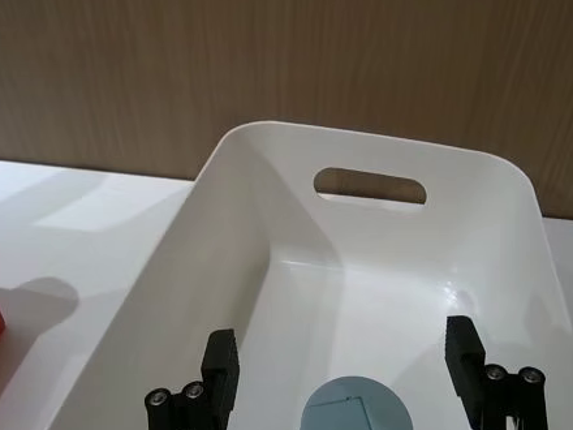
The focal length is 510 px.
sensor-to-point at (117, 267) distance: 40.5 centimeters
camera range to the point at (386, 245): 38.1 centimeters
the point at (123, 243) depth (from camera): 42.4 centimeters
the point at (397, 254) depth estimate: 38.2 centimeters
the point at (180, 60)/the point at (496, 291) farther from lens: the point at (180, 60)
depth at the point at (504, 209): 31.8 centimeters
